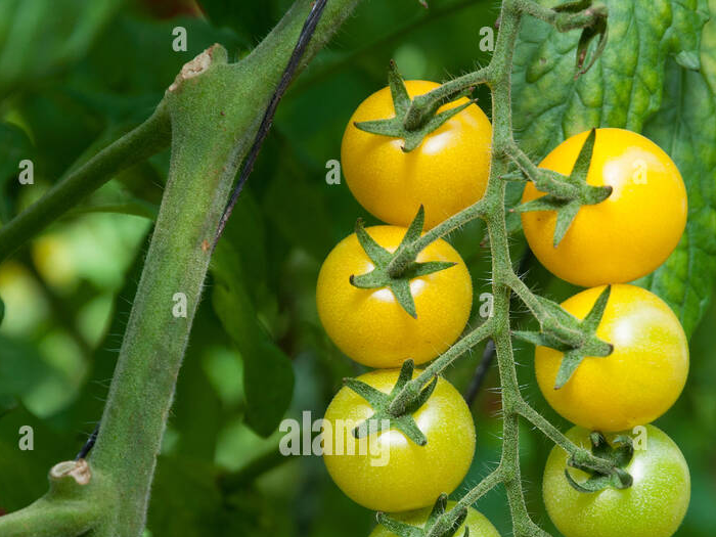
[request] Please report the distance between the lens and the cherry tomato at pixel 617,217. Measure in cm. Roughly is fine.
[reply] 30 centimeters.
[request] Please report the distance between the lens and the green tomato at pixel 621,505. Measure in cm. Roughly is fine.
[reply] 30 centimeters.
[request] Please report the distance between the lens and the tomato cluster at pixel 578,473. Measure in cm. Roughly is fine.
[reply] 31 centimeters.
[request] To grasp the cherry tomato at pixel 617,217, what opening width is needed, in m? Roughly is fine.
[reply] 0.03 meters.
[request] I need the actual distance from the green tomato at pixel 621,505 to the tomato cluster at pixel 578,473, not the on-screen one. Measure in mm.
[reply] 10 millimeters.
